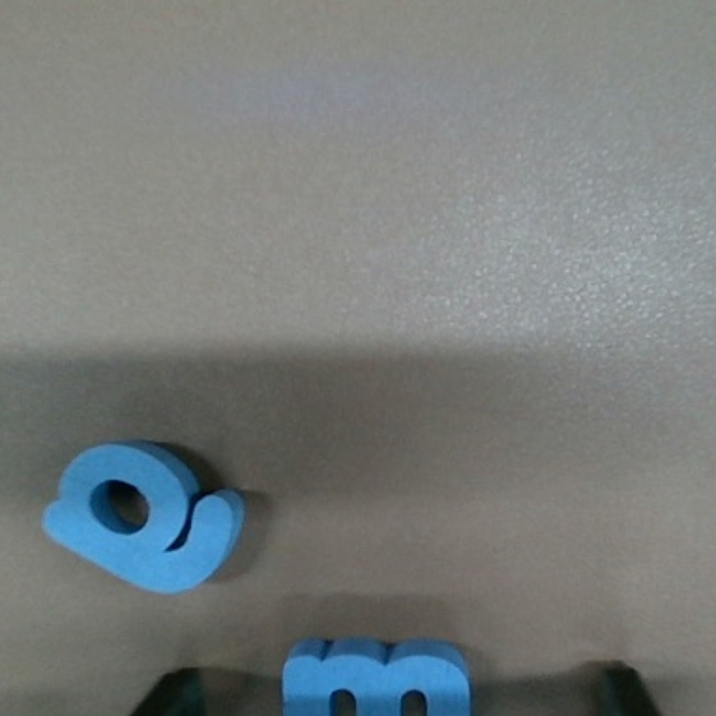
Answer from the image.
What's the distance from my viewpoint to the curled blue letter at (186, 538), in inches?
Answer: 5.4 in
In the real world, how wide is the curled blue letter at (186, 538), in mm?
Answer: 33 mm
